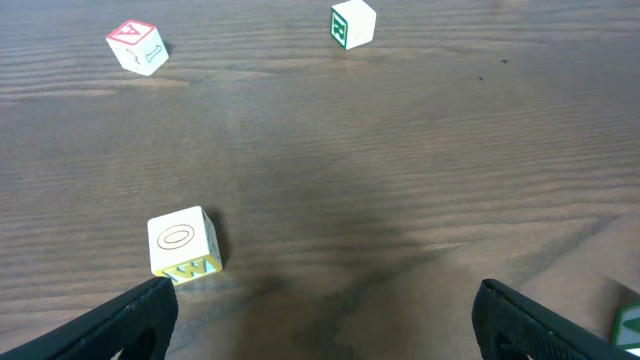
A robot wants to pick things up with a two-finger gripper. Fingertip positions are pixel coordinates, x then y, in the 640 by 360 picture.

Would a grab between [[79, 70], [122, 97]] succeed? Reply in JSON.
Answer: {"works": false, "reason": "misses"}

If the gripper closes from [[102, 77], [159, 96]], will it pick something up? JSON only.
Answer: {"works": false, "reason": "misses"}

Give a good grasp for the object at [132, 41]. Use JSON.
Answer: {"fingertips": [[103, 53], [179, 63]]}

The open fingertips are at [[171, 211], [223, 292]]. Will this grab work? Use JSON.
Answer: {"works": true}

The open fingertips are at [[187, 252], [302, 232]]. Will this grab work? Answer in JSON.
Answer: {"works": false, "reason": "finger_hits_object"}

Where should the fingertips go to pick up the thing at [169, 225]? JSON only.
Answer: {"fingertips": [[145, 265], [236, 238]]}

